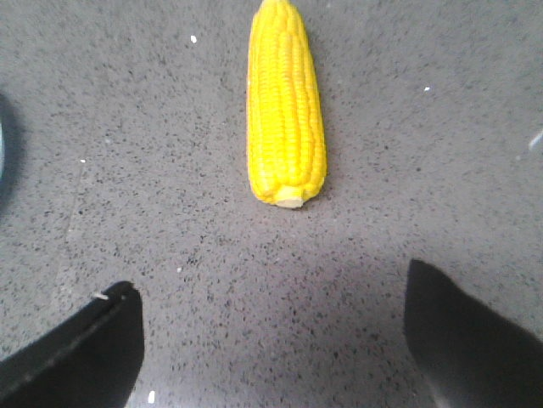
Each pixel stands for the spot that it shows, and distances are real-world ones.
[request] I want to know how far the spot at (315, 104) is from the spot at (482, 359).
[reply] around 0.211 m
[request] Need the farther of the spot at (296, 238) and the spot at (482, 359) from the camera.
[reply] the spot at (296, 238)
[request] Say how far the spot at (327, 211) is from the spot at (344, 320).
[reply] around 0.072 m
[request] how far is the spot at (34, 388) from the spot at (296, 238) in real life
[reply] around 0.218 m
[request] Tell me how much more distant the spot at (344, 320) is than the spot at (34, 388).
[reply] around 0.191 m
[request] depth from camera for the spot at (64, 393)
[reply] around 0.077 m
